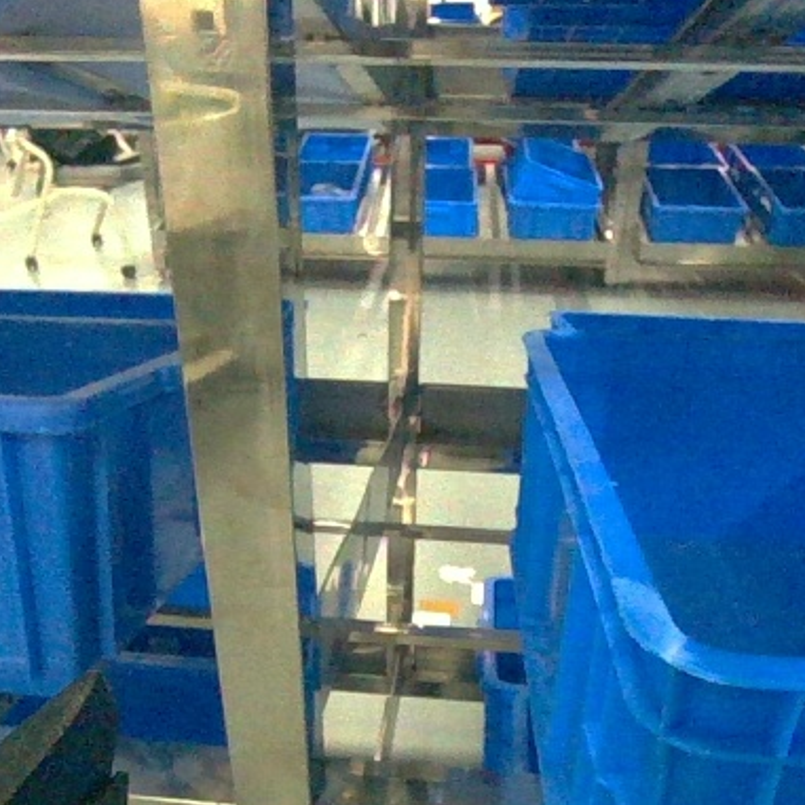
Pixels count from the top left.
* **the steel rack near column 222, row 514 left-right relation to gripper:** left
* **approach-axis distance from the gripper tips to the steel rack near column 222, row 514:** 8.3 inches
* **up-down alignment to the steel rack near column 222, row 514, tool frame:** down: 3.9 inches
